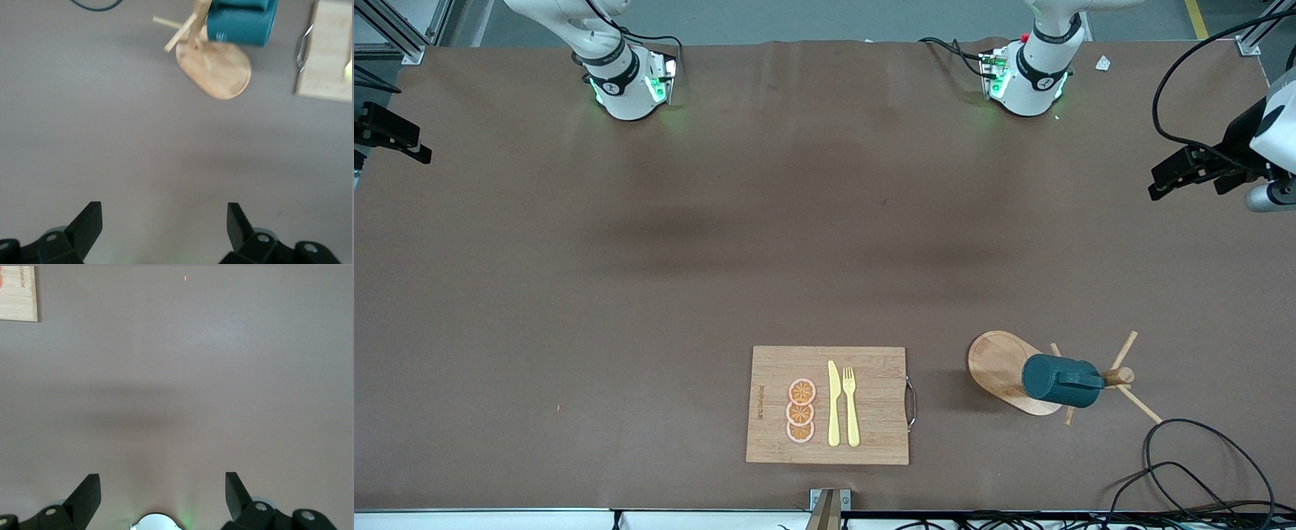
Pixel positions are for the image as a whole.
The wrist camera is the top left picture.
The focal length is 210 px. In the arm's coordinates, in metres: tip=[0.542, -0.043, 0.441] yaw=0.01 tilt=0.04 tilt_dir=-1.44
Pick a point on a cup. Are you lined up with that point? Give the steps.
Cup: at (239, 25)
Where the gripper would land: (173, 135)
Offset right in the picture ≈ 0.111 m
Offset up in the picture ≈ 0.206 m
Picture right, in the arm's axes = (cos(yaw), sin(yaw)) = (cos(0.01), sin(0.01)) = (1.000, 0.010)
Picture up, in the arm's axes = (-sin(yaw), cos(yaw)) = (-0.010, 1.000)
Move = offset right × picture right + offset up × picture up = 0.111 × (1.000, 0.010) + 0.206 × (-0.010, 1.000) = (0.109, 0.207) m
Target = tip + move = (0.542, -0.043) + (0.109, 0.207) = (0.651, 0.164) m
Length of the move = √(0.109² + 0.207²) = 0.234 m
Lined up (within 0.02 m)? 0.234 ≥ 0.02, so no
